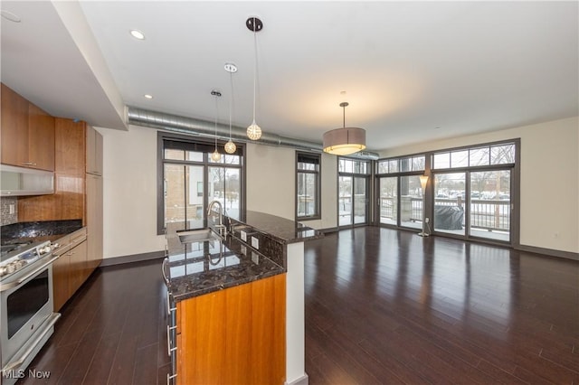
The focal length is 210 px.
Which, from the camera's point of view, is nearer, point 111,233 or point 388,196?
point 111,233

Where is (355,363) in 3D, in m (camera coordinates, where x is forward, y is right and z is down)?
(1.78, 0.55, 1.42)

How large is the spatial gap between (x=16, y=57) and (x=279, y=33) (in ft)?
7.31

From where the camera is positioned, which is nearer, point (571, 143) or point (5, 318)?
point (5, 318)

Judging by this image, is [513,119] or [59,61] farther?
[513,119]

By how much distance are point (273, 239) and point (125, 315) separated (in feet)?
7.29

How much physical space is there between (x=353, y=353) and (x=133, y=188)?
4.47 metres

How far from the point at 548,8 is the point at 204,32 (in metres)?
2.95

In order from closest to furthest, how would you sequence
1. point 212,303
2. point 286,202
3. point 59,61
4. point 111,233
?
point 212,303 → point 59,61 → point 111,233 → point 286,202

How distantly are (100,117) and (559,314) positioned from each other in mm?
6552

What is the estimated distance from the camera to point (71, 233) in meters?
2.73

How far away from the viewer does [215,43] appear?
2.19 m

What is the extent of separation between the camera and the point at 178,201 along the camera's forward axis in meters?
4.66

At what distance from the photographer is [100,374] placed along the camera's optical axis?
1688 mm

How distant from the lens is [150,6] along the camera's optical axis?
1.75 meters

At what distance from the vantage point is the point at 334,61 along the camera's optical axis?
2.46 meters

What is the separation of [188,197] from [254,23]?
12.5 feet

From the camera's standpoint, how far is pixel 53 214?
2.97 m

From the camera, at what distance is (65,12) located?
1.50 meters

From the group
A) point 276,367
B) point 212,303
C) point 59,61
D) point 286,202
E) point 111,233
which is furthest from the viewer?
point 286,202

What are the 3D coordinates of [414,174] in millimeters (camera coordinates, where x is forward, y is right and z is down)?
(7109, 4152, -585)

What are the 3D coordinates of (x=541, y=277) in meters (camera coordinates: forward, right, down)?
(3.49, 4.09, 1.37)

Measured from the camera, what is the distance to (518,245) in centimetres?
505
